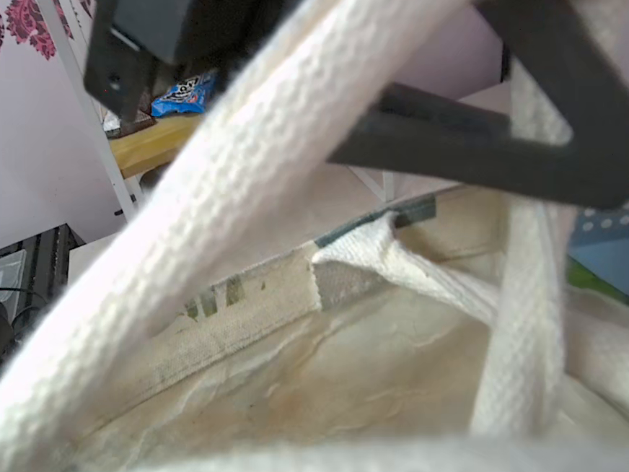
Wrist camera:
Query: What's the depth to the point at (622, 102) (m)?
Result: approx. 0.100 meters
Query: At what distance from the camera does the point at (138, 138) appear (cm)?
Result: approx. 47.4 centimeters
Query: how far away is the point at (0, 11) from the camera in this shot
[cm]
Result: approx. 50.6 centimeters
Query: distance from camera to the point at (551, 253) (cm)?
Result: approx. 11.5 centimeters
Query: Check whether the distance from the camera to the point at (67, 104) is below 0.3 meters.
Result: no
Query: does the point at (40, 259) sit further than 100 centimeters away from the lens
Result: no
